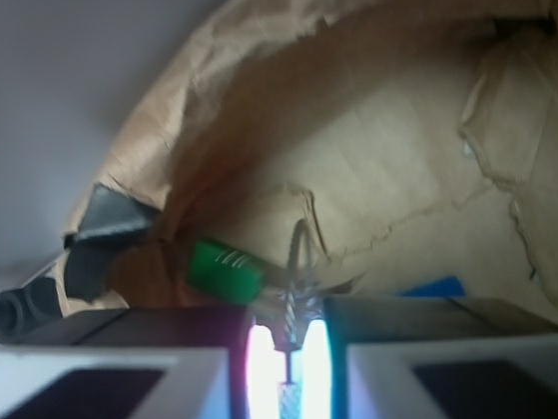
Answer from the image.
Operator: what is distance between the blue block at pixel column 436, row 288 and the spot at column 52, row 144
Robot: 0.289 metres
Operator: how far away is the spot at column 324, row 267 from the camera in this shot
Robot: 0.200 metres
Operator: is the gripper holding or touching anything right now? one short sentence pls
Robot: There's a thin, blurry dark strand between the jaws, but I can't tell if it's actually gripped.
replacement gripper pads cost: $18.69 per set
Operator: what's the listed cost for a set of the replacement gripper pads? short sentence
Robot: A set of replacement gripper pads costs $18.69.
Operator: what depth is the blue block at pixel column 436, row 288 at
Robot: 0.183 metres
Operator: I want to know how far the spot at column 52, row 144 is from the camera.
Robot: 0.246 metres
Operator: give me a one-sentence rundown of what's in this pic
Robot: A blurry wrist-camera view shows gripper jaws over crumpled brown paper, with a small green object, a bit of something blue and some black items nearby.
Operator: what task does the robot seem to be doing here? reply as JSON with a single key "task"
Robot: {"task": "reaching into a brown paper bag or paper-lined container, possibly to pick something up"}
